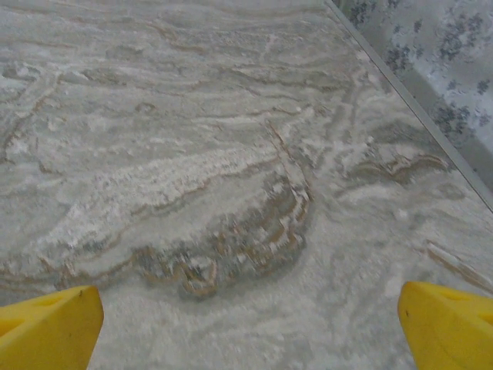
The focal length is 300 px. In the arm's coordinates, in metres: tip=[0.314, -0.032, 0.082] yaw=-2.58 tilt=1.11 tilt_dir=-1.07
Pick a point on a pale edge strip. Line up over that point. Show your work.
Pale edge strip: at (420, 116)
Spot straight below the gripper: (235, 342)
Offset right in the image ≈ 0.167 m
Offset up in the image ≈ 0.185 m
Image right, in the arm's axes = (cos(yaw), sin(yaw)) = (cos(-2.58), sin(-2.58)) = (-0.846, -0.533)
Image up, in the arm's axes = (-sin(yaw), cos(yaw)) = (0.533, -0.846)
Move = offset right * image right + offset up * image up = 0.167 * (-0.846, -0.533) + 0.185 * (0.533, -0.846) = (-0.043, -0.246) m
New position = tip + move = (0.314, -0.032) + (-0.043, -0.246) = (0.271, -0.278) m
Length of the move = sqrt((-0.043)^2 + (-0.246)^2) = 0.250 m
Lined up already (within 0.02 m)? 0.250 >= 0.02, so no
